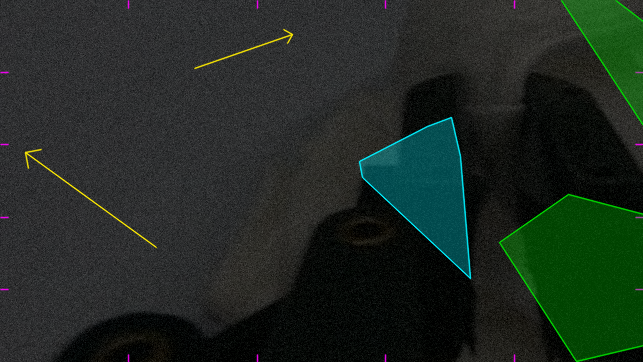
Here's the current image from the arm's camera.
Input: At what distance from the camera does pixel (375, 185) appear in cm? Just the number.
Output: 9.6
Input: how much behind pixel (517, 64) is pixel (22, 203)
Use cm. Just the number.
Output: 10.4
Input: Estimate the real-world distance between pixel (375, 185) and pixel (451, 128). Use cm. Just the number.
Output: 1.4
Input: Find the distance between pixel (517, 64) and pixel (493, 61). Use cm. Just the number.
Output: 0.5
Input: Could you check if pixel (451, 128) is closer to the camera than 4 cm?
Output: Nope.
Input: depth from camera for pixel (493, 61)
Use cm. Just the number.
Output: 11.2
